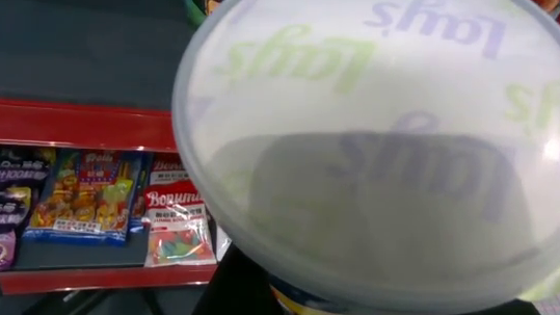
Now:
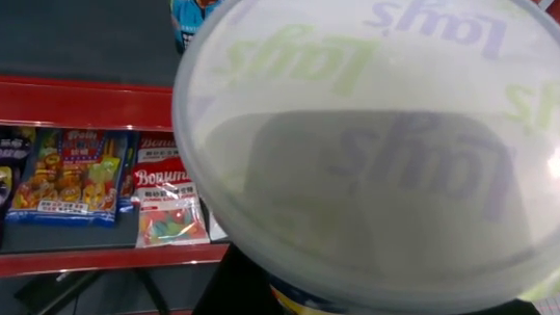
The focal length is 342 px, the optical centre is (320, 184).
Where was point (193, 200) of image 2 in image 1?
[201, 221]
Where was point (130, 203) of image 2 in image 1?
[141, 223]
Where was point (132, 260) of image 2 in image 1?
[139, 279]
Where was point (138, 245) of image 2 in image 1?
[147, 265]
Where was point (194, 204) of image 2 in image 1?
[202, 225]
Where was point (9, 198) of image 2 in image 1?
[27, 216]
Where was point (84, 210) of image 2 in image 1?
[97, 229]
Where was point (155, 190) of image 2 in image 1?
[165, 211]
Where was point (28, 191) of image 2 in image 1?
[45, 211]
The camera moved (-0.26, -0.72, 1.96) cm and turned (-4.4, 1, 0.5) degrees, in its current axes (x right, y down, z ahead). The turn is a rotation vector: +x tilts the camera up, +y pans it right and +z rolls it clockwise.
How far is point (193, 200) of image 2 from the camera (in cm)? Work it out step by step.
In image 1: (201, 221)
Lens distortion: small
Without the rotation = (201, 221) rotated by (4.4, -1, -0.5) degrees = (195, 196)
Shift in y = 196 - 200 = -4 px, too small to triangulate
Estimated depth ≈ 66.1 cm
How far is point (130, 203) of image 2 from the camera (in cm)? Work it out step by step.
In image 1: (141, 223)
Lens distortion: small
Without the rotation = (141, 223) rotated by (4.4, -1, -0.5) degrees = (135, 198)
Shift in x = 135 - 130 = 5 px, too small to triangulate
Estimated depth ≈ 64.5 cm
